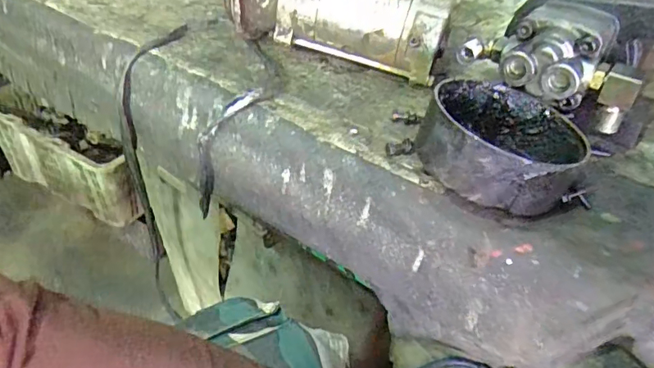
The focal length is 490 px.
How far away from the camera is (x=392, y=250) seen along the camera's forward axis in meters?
0.385

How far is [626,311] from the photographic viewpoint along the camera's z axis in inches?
11.84

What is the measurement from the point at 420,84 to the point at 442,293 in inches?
8.34

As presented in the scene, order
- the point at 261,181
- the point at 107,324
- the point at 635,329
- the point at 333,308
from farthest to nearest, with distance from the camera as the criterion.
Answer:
the point at 333,308, the point at 261,181, the point at 635,329, the point at 107,324

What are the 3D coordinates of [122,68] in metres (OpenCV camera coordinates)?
(-0.208, -0.118, 0.502)

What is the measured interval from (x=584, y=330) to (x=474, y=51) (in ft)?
0.761

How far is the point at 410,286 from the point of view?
383mm

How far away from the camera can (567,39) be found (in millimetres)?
376

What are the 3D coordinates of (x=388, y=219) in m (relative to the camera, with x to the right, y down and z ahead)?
(0.047, 0.027, 0.378)

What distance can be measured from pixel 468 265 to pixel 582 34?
0.645 feet

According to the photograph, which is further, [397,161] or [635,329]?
[397,161]

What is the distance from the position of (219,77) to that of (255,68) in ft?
0.143

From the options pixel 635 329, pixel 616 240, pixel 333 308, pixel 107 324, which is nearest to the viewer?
pixel 107 324

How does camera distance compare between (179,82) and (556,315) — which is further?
(179,82)

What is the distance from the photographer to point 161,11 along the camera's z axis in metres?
0.593

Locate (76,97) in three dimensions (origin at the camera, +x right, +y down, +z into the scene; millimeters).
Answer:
(-297, -102, 587)

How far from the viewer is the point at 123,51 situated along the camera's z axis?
0.513 meters

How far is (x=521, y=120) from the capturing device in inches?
15.49

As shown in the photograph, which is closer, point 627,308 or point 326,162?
point 627,308

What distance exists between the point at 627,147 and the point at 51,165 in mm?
885

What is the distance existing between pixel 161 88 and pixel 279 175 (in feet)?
0.506

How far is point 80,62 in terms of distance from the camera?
1.765 feet

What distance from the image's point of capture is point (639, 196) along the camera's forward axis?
0.381 meters
